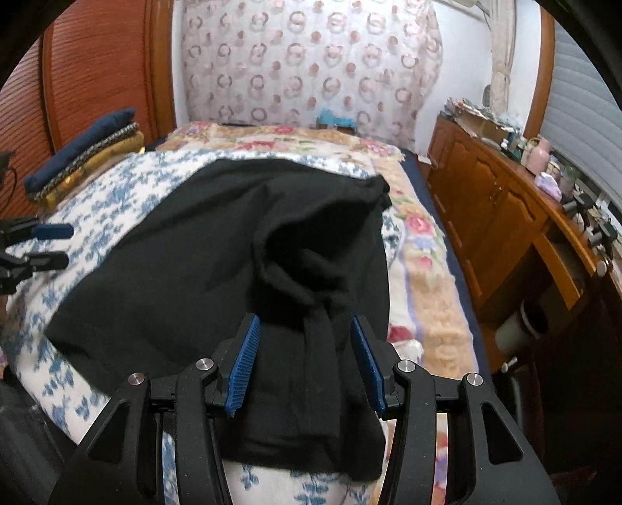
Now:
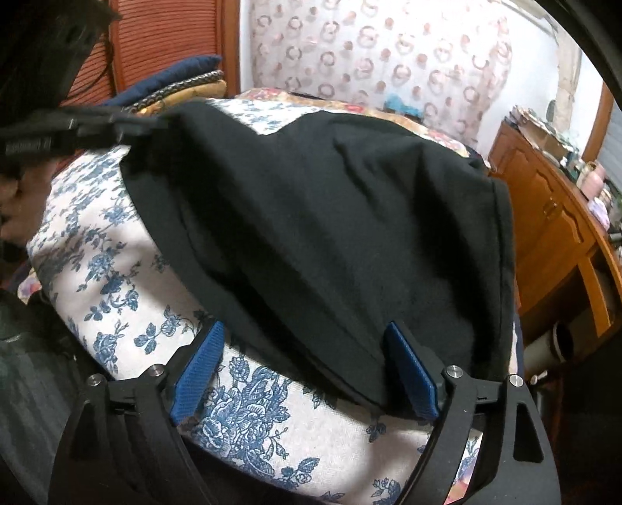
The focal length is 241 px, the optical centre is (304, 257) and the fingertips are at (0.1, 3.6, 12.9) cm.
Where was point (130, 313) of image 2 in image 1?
[70, 389]
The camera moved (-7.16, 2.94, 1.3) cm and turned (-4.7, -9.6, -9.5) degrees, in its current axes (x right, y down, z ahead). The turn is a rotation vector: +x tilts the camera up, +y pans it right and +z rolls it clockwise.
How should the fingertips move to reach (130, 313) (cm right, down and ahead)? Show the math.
Same point in image 1: (70, 389)
Lens distortion: too large to triangulate
Depth: about 12.2 cm
Right of the camera: about -11.3 cm
Down from the camera: about 3.6 cm
From the fingertips = (right, down, depth) - fingertips = (-11.3, 3.6, 12.2) - (0.1, 3.6, 12.9) = (-11.4, 0.0, -0.7) cm
Would the fingertips close on that exact spot? no
